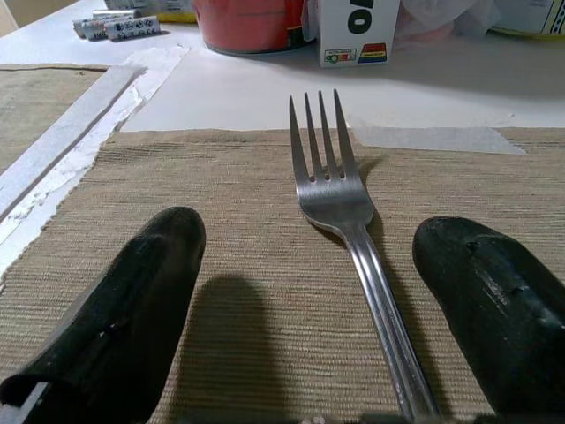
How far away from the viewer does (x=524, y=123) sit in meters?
0.167

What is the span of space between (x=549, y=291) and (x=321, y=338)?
0.051 meters

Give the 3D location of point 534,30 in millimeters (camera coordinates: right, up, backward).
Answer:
(166, 116, -236)

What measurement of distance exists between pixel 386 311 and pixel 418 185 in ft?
0.197

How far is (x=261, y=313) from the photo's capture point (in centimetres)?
9.9

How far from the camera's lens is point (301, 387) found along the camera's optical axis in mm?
84

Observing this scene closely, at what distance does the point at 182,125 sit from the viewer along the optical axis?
186 mm

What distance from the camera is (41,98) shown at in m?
0.220

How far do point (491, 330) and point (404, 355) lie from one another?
2.4 cm

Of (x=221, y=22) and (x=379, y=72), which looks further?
(x=221, y=22)

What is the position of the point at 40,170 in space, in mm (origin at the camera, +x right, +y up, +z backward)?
(-112, 16, -161)

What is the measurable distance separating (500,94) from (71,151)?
223 mm

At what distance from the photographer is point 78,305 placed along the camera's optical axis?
6.3cm

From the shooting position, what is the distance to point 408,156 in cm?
15.1

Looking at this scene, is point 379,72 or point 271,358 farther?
point 379,72

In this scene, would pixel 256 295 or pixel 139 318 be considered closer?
pixel 139 318

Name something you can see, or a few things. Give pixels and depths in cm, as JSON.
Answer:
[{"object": "single steel fork", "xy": [340, 212], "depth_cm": 12.5}]

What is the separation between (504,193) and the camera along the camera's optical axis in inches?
5.12
